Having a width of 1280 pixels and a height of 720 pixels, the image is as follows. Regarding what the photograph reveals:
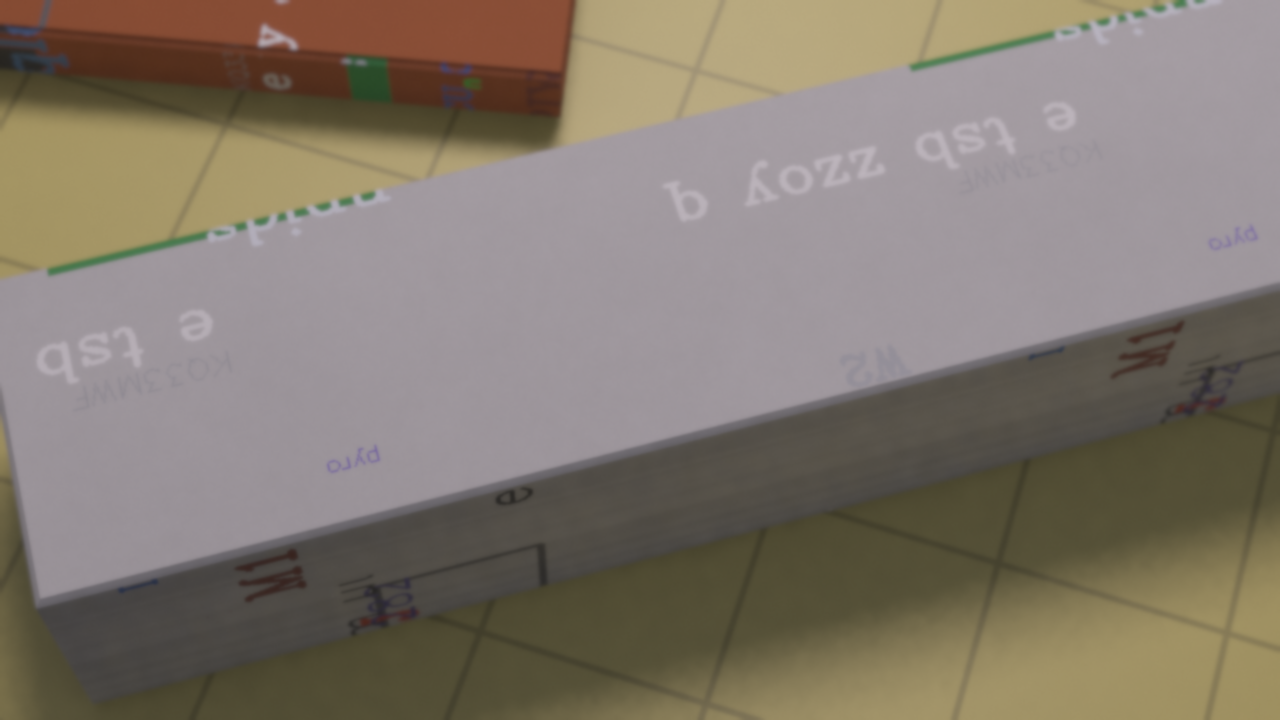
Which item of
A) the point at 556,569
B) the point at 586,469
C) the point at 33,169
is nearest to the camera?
the point at 586,469

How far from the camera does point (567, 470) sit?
295mm

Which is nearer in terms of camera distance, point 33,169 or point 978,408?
point 978,408

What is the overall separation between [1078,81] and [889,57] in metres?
0.051

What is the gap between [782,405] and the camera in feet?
0.981

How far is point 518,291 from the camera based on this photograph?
1.004 ft

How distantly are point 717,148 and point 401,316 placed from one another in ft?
0.159

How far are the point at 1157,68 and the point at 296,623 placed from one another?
13.8 cm

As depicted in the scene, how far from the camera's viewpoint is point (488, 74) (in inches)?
13.86

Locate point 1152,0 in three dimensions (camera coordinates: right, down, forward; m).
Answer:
(0.081, -0.057, 0.373)

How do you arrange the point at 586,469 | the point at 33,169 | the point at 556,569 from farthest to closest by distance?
the point at 33,169 → the point at 556,569 → the point at 586,469

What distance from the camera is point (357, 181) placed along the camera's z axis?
35.6 centimetres

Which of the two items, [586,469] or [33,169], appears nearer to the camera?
[586,469]

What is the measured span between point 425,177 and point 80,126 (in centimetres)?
5.4

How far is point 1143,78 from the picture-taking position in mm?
322

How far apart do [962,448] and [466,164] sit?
0.088m

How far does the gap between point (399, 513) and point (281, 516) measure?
0.047 feet

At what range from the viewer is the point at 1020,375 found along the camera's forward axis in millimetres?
309

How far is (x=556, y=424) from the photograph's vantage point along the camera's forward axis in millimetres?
297

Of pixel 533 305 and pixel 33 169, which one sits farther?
pixel 33 169

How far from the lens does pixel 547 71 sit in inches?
13.84

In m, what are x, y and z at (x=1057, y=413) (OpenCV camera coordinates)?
(0.057, 0.007, 0.324)

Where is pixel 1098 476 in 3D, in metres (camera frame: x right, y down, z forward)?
(0.065, 0.017, 0.336)
